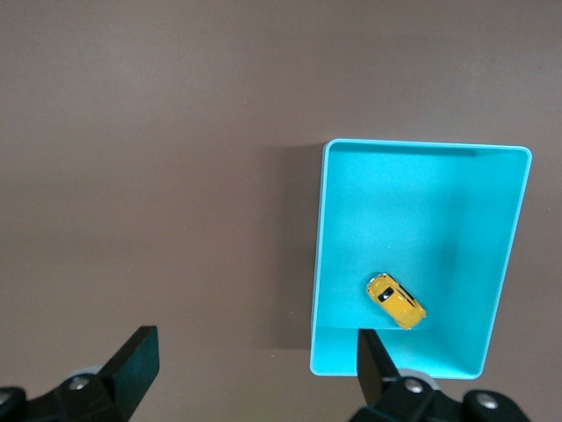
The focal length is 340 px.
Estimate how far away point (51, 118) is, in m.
0.473
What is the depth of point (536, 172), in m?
0.495
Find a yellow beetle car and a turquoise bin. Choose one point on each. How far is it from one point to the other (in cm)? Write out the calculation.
Yellow beetle car: pixel (385, 290), depth ≈ 50.7 cm
Turquoise bin: pixel (424, 213), depth ≈ 50.9 cm
Offset in the image plane ≈ 13.0 cm
Depth offset = 50.9 - 50.7 = 0.2 cm
Total distance = √(offset in the image plane² + depth offset²) = √(13.0² + 0.2²) = 13.0 cm
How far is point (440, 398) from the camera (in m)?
0.103
